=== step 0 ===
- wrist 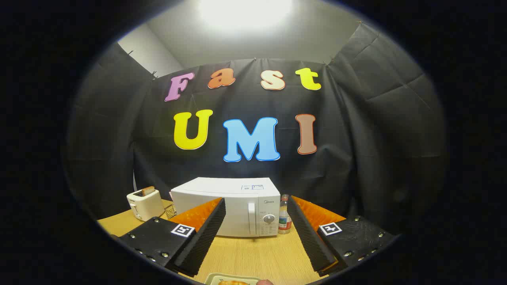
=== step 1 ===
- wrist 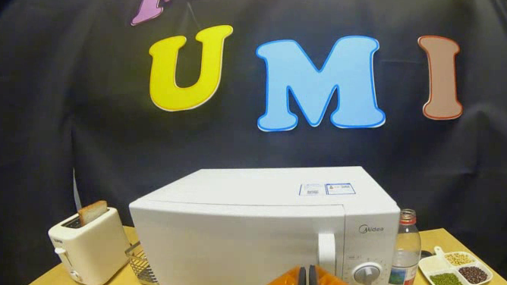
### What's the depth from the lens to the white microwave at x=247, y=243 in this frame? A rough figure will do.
approximately 0.29 m

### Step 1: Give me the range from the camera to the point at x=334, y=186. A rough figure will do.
approximately 0.37 m

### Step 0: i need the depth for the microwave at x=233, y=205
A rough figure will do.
approximately 0.37 m

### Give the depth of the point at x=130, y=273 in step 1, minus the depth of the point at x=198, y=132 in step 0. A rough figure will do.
-0.32 m

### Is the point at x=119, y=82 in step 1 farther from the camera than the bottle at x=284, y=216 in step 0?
yes

